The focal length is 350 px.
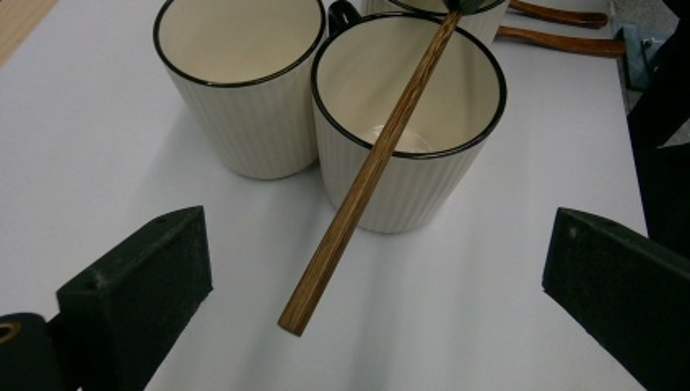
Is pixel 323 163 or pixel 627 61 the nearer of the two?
pixel 323 163

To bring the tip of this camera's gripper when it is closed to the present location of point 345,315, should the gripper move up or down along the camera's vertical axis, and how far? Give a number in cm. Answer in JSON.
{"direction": "down", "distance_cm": 6.2}

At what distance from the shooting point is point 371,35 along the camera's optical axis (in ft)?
0.605

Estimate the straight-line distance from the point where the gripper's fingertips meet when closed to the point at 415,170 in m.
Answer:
0.045

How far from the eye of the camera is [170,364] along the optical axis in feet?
0.639

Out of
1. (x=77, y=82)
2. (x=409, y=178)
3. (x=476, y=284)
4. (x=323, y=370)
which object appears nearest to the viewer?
(x=409, y=178)

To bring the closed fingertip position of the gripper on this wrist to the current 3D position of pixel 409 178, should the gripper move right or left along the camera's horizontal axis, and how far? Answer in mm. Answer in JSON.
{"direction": "right", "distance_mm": 19}

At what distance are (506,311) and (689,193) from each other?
249 millimetres

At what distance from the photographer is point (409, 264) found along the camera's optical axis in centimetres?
22.0

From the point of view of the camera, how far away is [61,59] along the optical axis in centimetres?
29.7

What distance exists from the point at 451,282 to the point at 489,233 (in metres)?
0.043

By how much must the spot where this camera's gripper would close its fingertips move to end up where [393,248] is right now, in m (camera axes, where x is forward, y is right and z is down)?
(0.111, 0.021, 0.026)

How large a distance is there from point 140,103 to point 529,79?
0.314 meters

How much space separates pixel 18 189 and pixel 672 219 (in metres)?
0.515

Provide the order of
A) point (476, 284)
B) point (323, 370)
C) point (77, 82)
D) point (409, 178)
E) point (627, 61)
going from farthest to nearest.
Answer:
point (627, 61) > point (77, 82) > point (476, 284) > point (323, 370) > point (409, 178)

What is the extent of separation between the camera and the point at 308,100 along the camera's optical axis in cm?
18.7

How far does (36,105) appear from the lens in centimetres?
27.5

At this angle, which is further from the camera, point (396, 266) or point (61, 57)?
point (61, 57)

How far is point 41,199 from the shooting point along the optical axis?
0.238 m

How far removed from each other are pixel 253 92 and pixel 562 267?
0.457 ft

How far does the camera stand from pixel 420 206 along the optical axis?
7.38 inches

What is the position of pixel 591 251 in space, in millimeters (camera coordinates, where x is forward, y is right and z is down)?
(72, 51, 11)

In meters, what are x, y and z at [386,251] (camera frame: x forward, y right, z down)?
(0.223, 0.026, 0.035)

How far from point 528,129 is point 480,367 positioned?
0.175m

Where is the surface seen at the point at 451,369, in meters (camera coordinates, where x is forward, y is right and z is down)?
(0.195, 0.059, 0.096)

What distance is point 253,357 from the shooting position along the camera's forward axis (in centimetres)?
19.6

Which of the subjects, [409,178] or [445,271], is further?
[445,271]
